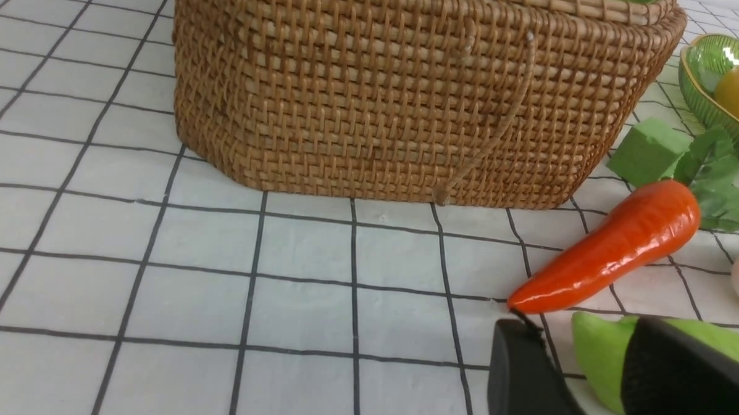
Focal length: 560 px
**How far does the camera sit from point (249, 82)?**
Maybe 25.5 cm.

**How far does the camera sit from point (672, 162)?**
Maybe 35.0 cm.

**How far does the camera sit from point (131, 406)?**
Maybe 19.6 cm.

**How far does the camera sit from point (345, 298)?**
Maybe 25.1 cm.

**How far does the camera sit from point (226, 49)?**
Maybe 25.3 cm.

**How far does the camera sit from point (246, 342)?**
Maybe 22.4 cm.

